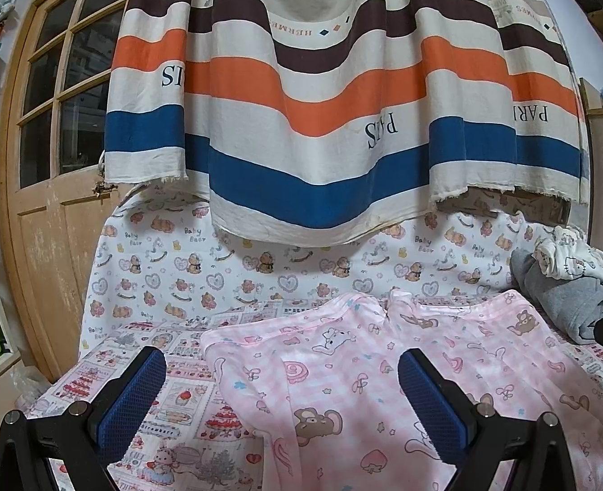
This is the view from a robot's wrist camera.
Pixel (94, 243) appears at a camera distance of 62.8 cm.
The bed located at (174, 422) appears at a camera distance of 17.8 cm.
The pink pants located at (370, 400) appears at a camera distance of 20.9 cm.
Pixel (346, 159) appears at a camera distance of 34.0 cm.
Pixel (96, 183) appears at a camera distance of 58.3 cm.
Pixel (369, 277) appears at a camera distance of 45.7 cm.
The depth of pixel (107, 199) is 59.8 cm.
Measured from the camera, pixel (221, 185) is 37.4 cm away.
